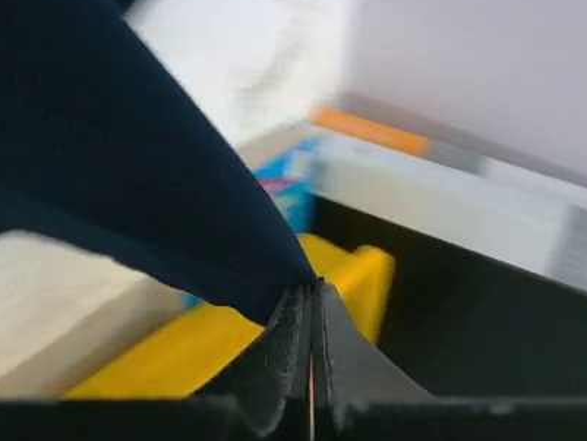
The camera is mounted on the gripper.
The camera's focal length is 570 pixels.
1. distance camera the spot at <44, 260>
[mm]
Approximately 274 mm
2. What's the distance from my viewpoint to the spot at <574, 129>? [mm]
Approximately 353 mm
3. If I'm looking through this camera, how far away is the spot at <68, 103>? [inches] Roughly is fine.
Approximately 6 in
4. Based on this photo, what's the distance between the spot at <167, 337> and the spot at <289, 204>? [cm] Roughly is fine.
Approximately 12 cm
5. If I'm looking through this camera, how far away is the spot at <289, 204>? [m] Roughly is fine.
Approximately 0.39 m
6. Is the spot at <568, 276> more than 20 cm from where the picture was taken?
Yes
